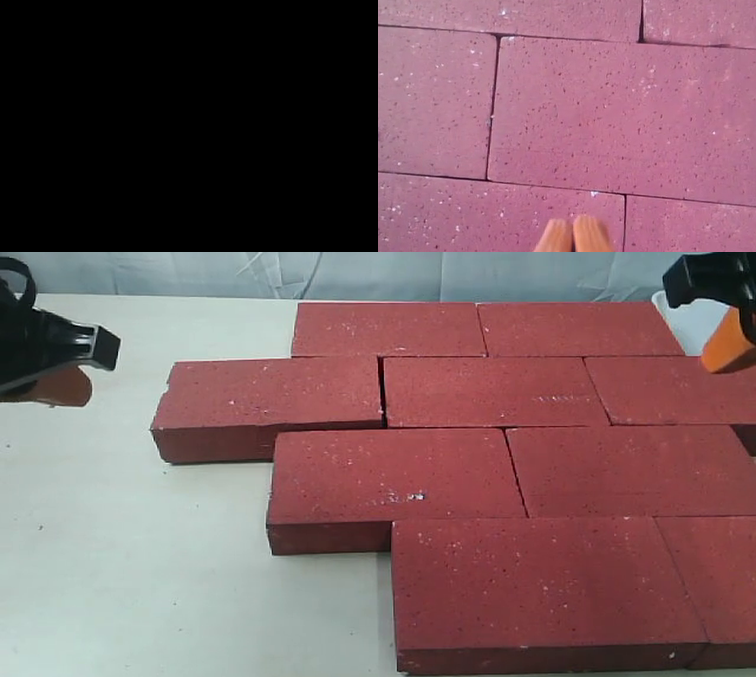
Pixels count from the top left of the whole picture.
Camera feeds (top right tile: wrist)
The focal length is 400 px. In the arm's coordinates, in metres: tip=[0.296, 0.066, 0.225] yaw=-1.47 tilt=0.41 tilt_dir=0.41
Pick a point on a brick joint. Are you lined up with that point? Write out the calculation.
Brick joint: pixel (624, 216)
Spot straight below the gripper: (603, 191)
Error right in the picture ≈ 0.016 m
Error up in the picture ≈ -0.019 m
Picture right, in the arm's axes = (cos(yaw), sin(yaw)) = (cos(-1.47), sin(-1.47)) = (0.101, -0.995)
Picture up, in the arm's axes = (-sin(yaw), cos(yaw)) = (0.995, 0.101)
Move = error right × picture right + error up × picture up = 0.016 × (0.101, -0.995) + (-0.019) × (0.995, 0.101) = (-0.017, -0.018) m
New position = tip + move = (0.296, 0.066) + (-0.017, -0.018) = (0.279, 0.048) m
Distance to move = √((-0.017)² + (-0.018)²) = 0.025 m
Lined up (within 0.02 m)? 0.025 ≥ 0.02, so no
